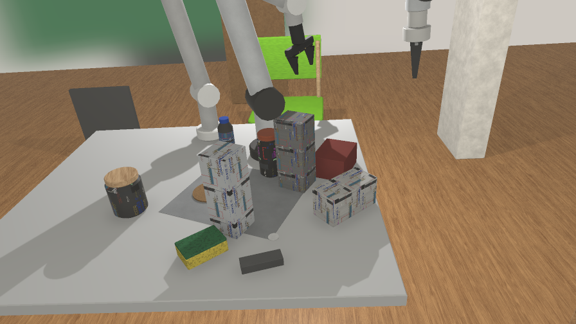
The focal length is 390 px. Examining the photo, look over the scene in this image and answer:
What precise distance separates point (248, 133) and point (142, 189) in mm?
479

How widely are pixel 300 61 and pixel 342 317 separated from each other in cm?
153.8

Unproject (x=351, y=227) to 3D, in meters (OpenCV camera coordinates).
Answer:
(0.142, 0.147, 0.861)

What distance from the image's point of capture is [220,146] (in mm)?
809

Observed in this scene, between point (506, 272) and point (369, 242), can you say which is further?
point (506, 272)

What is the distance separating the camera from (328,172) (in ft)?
3.378

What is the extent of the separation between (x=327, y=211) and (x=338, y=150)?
24.2cm

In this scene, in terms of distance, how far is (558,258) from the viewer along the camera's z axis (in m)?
1.790

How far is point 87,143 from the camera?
134.2 centimetres

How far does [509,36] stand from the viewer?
7.328 feet

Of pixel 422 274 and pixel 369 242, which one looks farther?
pixel 422 274

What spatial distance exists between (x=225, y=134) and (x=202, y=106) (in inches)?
5.41

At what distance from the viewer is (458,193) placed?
2.281 metres

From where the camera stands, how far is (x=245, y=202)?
2.781 ft

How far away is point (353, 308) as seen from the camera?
160.8 cm

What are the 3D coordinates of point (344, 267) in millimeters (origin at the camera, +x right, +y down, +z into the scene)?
(112, 206, 758)

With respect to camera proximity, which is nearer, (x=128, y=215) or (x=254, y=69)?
(x=128, y=215)
